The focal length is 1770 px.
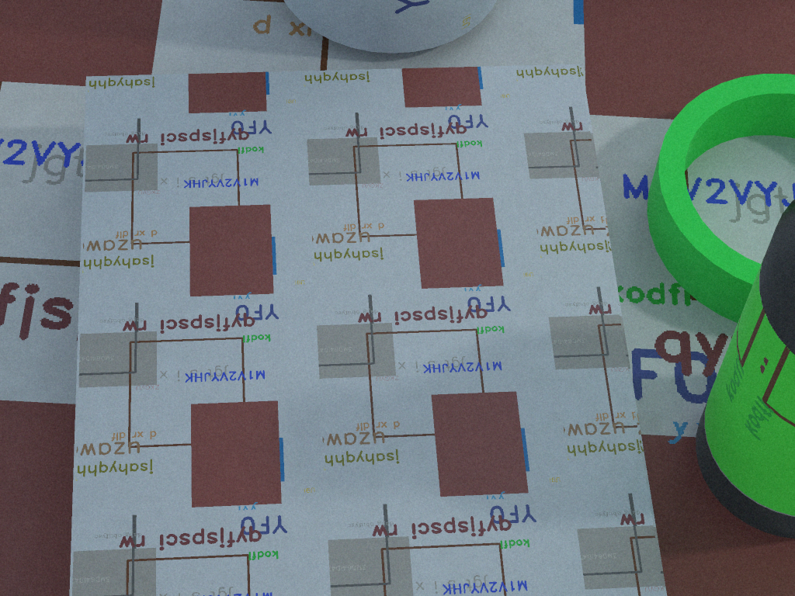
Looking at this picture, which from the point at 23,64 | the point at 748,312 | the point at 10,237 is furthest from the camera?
the point at 23,64

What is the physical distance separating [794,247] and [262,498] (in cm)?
16.9

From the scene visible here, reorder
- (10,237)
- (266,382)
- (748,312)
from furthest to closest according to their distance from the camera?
(10,237) → (266,382) → (748,312)

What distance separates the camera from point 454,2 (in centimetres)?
63.1

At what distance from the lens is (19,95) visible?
63.4cm

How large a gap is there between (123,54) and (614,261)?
0.640 ft

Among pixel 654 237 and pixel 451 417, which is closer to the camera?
pixel 451 417

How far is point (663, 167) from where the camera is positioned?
0.600 metres

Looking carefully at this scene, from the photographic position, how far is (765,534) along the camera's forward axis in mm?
554

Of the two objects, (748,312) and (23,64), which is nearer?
(748,312)

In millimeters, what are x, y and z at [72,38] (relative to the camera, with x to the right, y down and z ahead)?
(-120, -96, 650)

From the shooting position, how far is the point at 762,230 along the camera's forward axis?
0.617 meters

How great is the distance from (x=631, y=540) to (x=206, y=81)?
0.701 ft

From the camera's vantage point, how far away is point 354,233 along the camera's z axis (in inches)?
22.40

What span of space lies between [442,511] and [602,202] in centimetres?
12.6

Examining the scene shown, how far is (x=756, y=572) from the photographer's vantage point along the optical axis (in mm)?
547

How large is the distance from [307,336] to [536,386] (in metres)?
0.072

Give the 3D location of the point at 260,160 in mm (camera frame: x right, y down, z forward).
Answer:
(-45, -45, 583)

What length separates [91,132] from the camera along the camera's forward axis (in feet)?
1.923

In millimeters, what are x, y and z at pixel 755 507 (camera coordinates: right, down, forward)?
(111, 65, 546)

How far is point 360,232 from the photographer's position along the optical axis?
1.868 ft

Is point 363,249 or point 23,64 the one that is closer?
point 363,249

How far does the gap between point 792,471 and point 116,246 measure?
22.0 cm
